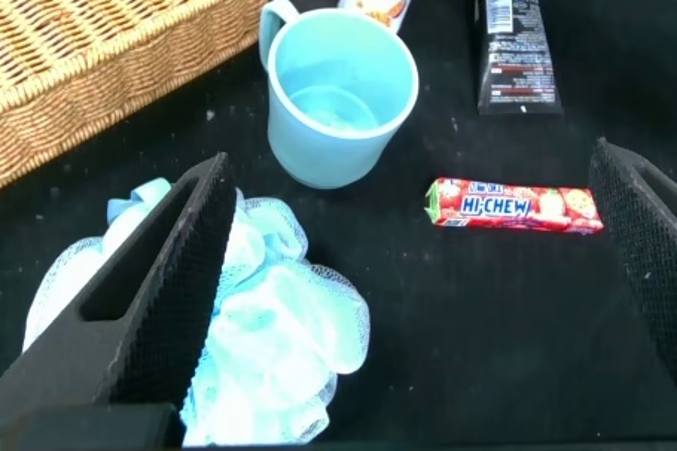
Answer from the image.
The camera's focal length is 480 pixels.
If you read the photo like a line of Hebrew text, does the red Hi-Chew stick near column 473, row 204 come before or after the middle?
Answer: before
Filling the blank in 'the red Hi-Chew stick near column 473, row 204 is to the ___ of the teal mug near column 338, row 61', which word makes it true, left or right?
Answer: right
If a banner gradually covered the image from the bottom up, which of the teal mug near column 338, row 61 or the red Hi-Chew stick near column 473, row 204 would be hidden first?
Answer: the red Hi-Chew stick
